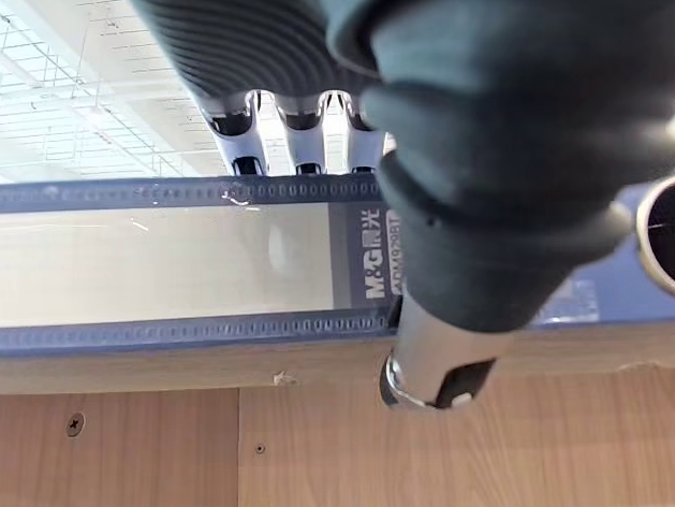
depth separation the spot at (162, 245) to the spot at (426, 435) (centimeters)	24
distance the spot at (666, 350) to the spot at (162, 245) (centimeters)	18
the spot at (308, 370) camera depth (centimeters)	12
line length the spot at (103, 347) to the spot at (71, 339) (centimeters)	1
the spot at (308, 370) ↔ the spot at (426, 435) distance (centimeters)	29
